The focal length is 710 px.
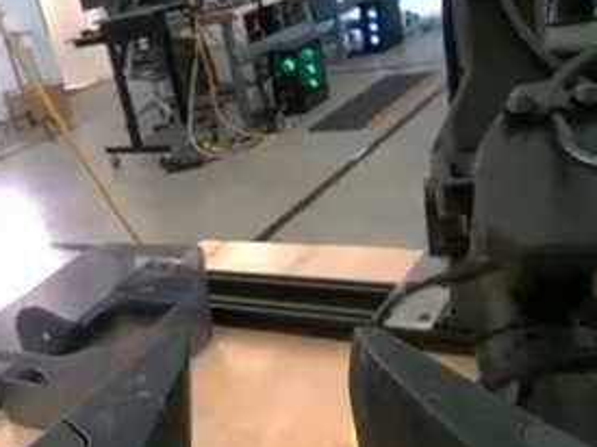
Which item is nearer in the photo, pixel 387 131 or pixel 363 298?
pixel 363 298

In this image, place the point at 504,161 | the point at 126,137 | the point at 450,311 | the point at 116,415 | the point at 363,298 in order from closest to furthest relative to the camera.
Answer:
the point at 116,415 < the point at 504,161 < the point at 450,311 < the point at 363,298 < the point at 126,137

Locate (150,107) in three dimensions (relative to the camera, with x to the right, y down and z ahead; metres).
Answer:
(-1.093, -0.853, 5.103)

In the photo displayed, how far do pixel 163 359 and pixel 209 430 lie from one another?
453 millimetres

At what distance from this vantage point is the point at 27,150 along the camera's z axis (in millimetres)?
5477

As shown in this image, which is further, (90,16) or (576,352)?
(90,16)

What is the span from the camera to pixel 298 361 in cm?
59.2

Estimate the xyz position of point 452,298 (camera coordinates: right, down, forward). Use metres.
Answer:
(0.122, 0.061, 0.589)

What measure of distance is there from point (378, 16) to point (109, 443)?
6191mm

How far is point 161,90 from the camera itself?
16.244 ft

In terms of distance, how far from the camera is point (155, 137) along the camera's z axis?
4.893m

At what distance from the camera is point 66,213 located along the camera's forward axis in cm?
402.3

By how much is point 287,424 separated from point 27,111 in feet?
19.455

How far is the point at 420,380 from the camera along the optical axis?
0.087 m

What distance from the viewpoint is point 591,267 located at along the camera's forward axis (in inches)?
10.32

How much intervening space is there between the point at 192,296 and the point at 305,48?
16.046ft

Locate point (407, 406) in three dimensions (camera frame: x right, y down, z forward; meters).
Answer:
(0.012, 0.022, 0.084)

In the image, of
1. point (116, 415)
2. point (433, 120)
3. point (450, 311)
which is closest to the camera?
point (116, 415)

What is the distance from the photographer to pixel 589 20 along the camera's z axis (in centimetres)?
93.0

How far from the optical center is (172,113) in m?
4.971

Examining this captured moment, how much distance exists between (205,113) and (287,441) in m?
4.585

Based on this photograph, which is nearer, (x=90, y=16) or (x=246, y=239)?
(x=246, y=239)
